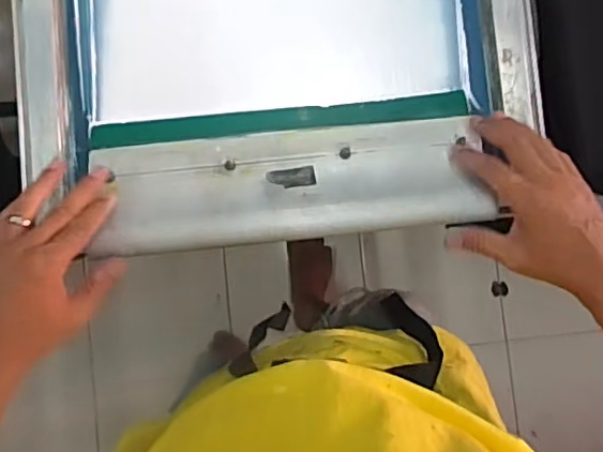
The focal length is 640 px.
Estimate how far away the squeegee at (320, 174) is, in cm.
56.7
